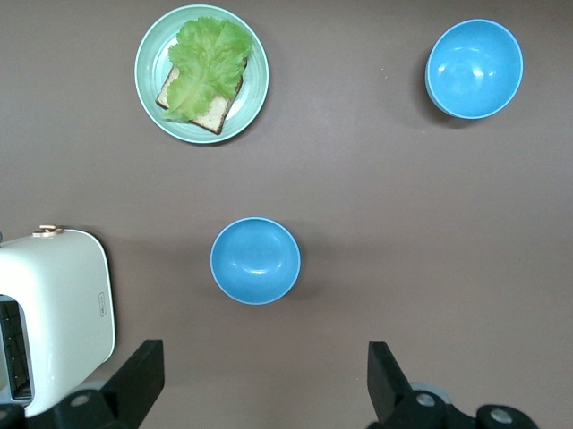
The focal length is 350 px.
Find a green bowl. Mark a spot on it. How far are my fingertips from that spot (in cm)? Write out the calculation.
Where the fingertips would meet: pixel (267, 349), depth: about 16.4 cm
Green bowl: pixel (154, 64), depth: about 52.0 cm
Forward = object depth - fingertip depth = 52.0 - 16.4 = 35.6 cm
Right of the fingertips: about -19.3 cm
Down from the fingertips: about -29.4 cm
Distance = sqrt(forward^2 + right^2 + down^2) = sqrt(35.6^2 + (-19.3)^2 + (-29.4)^2) = 50.0 cm
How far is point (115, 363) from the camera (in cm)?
59.6
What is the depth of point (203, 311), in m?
0.58
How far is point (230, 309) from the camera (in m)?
0.58
